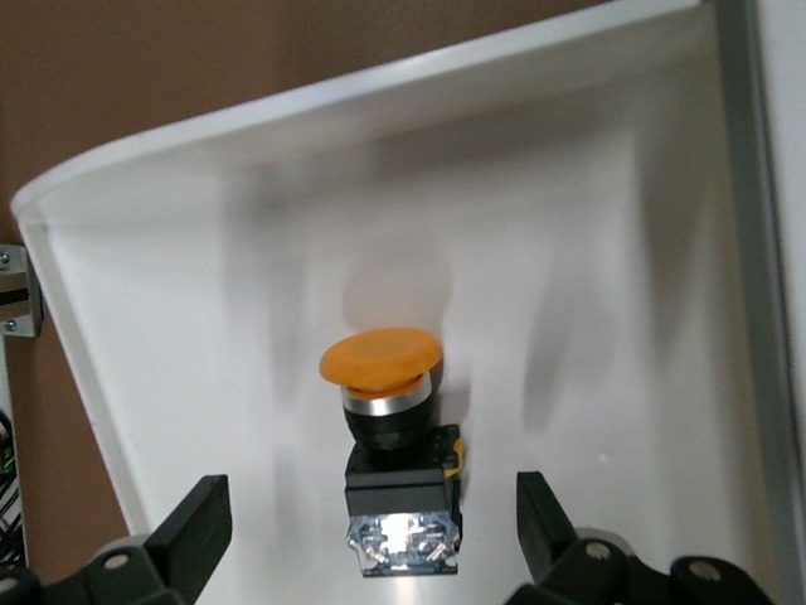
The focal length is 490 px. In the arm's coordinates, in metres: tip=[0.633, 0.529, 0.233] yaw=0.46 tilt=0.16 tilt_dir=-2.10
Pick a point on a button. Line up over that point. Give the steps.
Button: pixel (382, 415)
Where the gripper would land: (373, 482)
Gap right in the image ≈ 0.005 m
Gap up in the image ≈ 0.029 m
Image right, in the arm's axes = (cos(yaw), sin(yaw)) = (cos(0.46), sin(0.46)) = (0.896, 0.444)
Image up, in the arm's axes = (-sin(yaw), cos(yaw)) = (-0.444, 0.896)
Move = gap right * image right + gap up * image up = 0.005 * (0.896, 0.444) + 0.029 * (-0.444, 0.896) = (-0.008, 0.028) m
New position = tip + move = (0.633, 0.529) + (-0.008, 0.028) = (0.625, 0.557) m
Distance to move = sqrt((-0.008)^2 + 0.028^2) = 0.029 m
Lined up to begin with (within 0.02 m)? 0.029 >= 0.02, so no
